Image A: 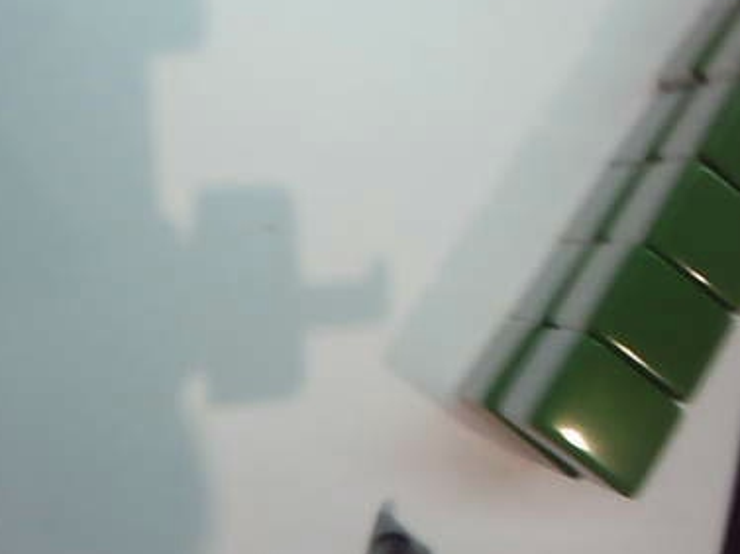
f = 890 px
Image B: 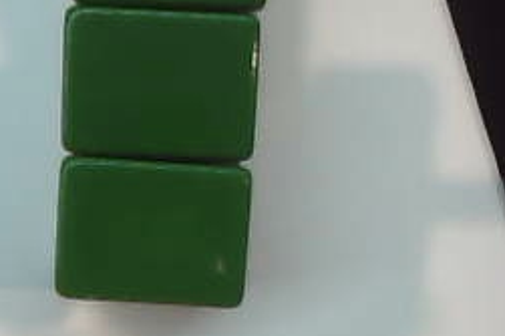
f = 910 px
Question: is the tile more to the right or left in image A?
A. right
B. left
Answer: A. right

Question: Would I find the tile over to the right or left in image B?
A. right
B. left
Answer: B. left

